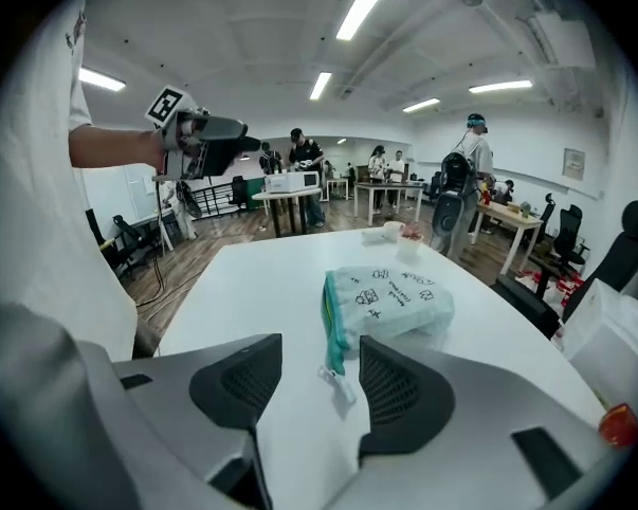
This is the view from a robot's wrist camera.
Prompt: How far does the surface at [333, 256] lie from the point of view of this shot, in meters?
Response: roughly 0.39 m

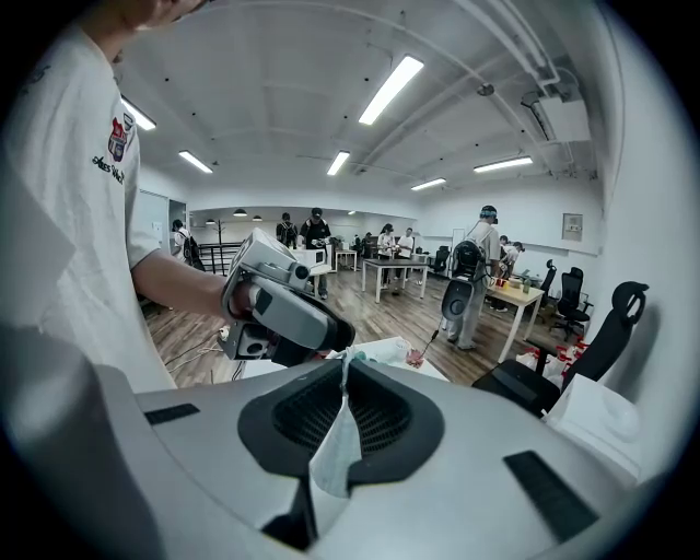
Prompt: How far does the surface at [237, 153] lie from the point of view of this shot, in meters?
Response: roughly 3.50 m

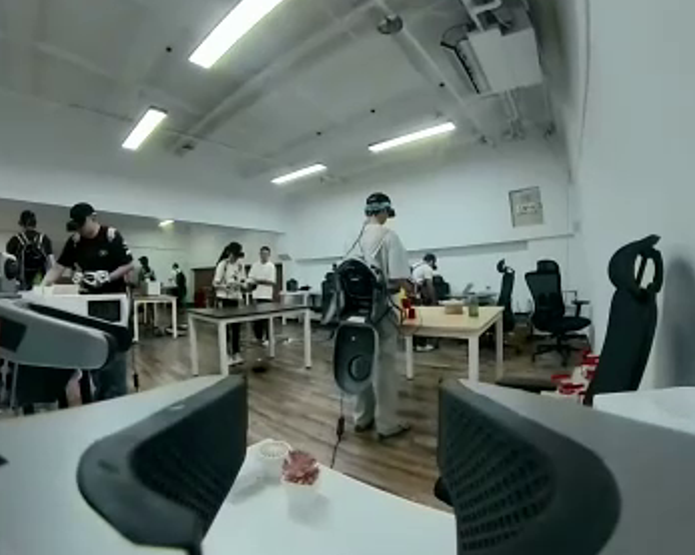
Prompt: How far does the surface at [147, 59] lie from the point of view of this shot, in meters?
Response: roughly 2.65 m

